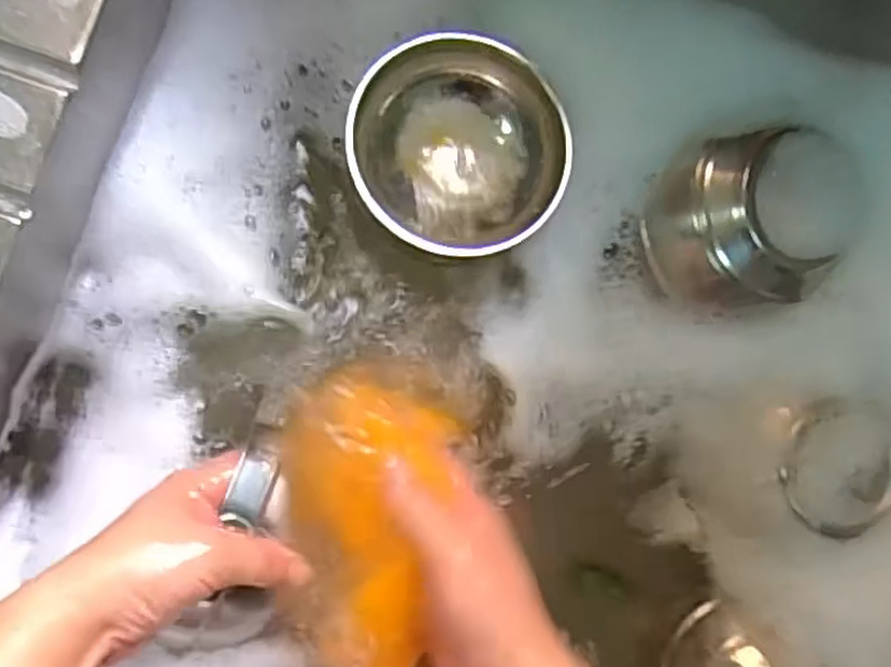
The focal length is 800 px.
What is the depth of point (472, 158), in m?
0.417
